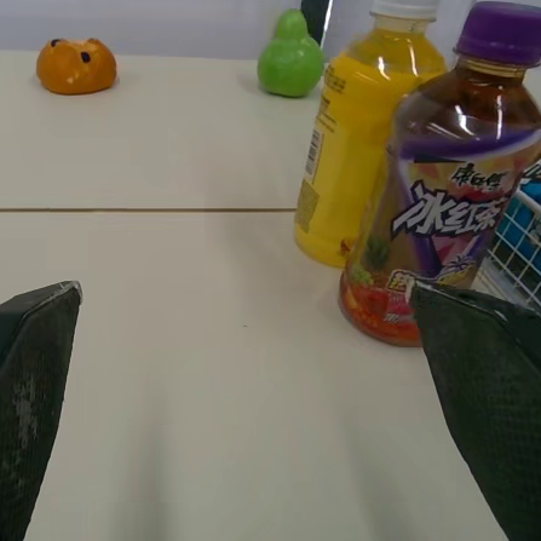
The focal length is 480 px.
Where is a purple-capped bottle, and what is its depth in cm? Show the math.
Position in the image: (447, 228)
Edges: (362, 330), (535, 7)
Size in pixels = sqrt((535 - 362)**2 + (330 - 7)**2) = 366 px
Real size ~ 15.3 cm
Depth = focal length * real size / size in pixels = 480 * 15.3 / 366 = 20.1 cm
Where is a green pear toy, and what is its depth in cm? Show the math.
Position in the image: (289, 59)
Edges: (276, 95), (308, 30)
Size in pixels = sqrt((308 - 276)**2 + (95 - 30)**2) = 72 px
Real size ~ 7.6 cm
Depth = focal length * real size / size in pixels = 480 * 7.6 / 72 = 50.7 cm
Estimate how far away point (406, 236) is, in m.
0.209
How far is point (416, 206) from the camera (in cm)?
20.0
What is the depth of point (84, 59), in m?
0.495
